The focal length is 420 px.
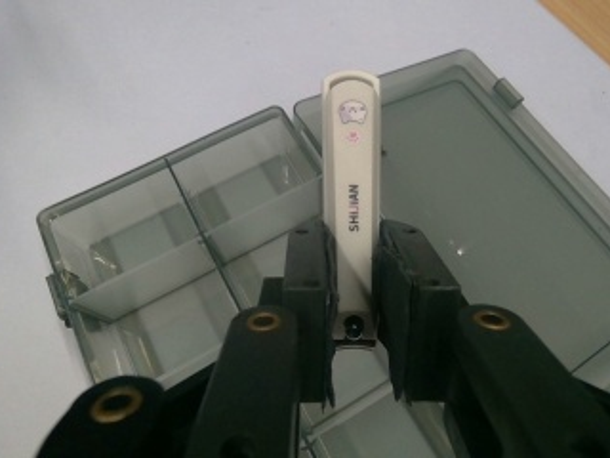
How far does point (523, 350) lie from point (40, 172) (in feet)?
0.91

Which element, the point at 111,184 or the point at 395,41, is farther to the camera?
the point at 395,41

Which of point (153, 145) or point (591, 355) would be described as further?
point (153, 145)

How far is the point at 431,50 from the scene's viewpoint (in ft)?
0.94

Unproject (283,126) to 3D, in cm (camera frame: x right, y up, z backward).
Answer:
(-1.2, 5.5, -22.4)

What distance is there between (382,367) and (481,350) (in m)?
0.15

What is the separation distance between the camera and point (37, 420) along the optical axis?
0.655 ft

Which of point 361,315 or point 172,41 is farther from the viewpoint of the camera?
point 172,41

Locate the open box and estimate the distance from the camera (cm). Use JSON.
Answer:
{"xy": [199, 237], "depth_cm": 19.0}

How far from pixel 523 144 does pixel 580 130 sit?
0.149 feet

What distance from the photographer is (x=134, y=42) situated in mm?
292

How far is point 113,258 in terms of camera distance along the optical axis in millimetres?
230

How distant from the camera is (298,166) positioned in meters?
0.24

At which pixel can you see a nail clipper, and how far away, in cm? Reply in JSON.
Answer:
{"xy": [351, 180], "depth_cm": 8.8}

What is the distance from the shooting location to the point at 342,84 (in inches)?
3.50

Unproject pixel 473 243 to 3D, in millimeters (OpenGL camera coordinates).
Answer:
(93, -8, -226)

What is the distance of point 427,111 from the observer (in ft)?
0.83

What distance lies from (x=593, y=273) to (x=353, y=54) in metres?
0.20

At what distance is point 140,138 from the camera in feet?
0.86
